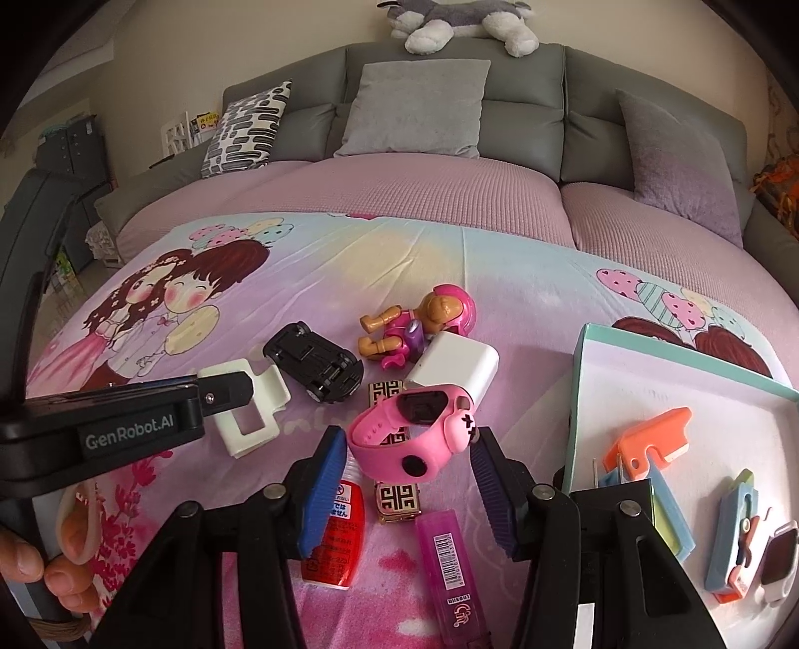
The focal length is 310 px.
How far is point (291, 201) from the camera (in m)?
0.497
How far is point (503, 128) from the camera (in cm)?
67.4
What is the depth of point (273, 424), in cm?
16.3
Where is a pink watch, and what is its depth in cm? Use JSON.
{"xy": [445, 409], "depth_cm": 10.6}
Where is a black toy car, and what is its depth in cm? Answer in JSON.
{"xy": [328, 370], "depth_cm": 18.0}
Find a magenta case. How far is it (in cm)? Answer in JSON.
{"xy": [450, 580], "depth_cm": 10.5}
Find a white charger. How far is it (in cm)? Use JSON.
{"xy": [467, 363], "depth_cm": 17.0}
